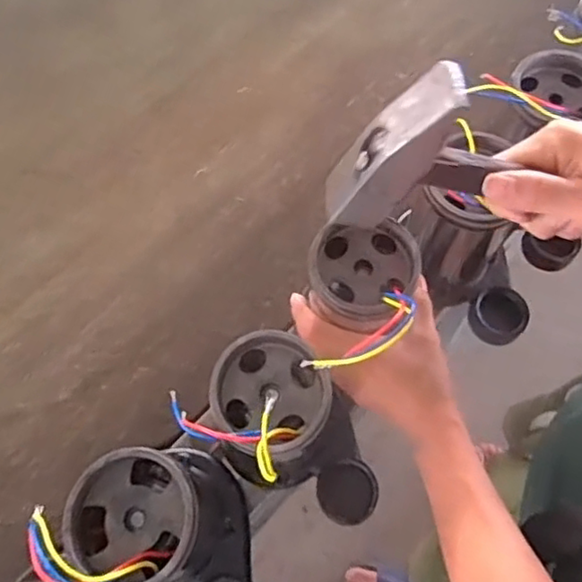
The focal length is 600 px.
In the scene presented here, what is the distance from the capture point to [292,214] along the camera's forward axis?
0.744 m

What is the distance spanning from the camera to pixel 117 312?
0.697 m

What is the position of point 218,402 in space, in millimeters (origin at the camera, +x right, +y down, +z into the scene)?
(-55, 79, 471)

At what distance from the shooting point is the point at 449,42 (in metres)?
0.830

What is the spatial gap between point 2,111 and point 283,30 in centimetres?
42.6

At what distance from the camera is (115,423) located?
67.3cm

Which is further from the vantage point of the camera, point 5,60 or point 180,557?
point 5,60

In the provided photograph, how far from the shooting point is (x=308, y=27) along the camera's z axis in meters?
0.866

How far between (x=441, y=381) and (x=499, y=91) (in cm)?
26.7

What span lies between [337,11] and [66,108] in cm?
42.7

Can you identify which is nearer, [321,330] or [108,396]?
[321,330]

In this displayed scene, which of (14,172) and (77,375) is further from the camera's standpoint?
(14,172)

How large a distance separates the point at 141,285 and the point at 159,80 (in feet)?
1.017

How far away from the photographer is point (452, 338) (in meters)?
1.404

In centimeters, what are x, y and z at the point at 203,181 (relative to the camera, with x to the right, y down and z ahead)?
(-11.2, -14.3, 75.2)

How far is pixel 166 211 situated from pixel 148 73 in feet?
0.747

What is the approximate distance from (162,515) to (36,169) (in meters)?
0.513

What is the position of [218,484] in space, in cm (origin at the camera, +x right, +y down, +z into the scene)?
(-6.9, 17.5, 60.2)

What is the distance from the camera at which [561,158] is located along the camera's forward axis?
34.9cm

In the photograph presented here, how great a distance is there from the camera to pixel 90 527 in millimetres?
489

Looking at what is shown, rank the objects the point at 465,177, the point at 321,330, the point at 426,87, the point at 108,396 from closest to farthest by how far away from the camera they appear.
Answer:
the point at 426,87
the point at 465,177
the point at 321,330
the point at 108,396

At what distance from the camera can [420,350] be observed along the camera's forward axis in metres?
0.527

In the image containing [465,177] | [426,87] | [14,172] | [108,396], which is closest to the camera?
[426,87]
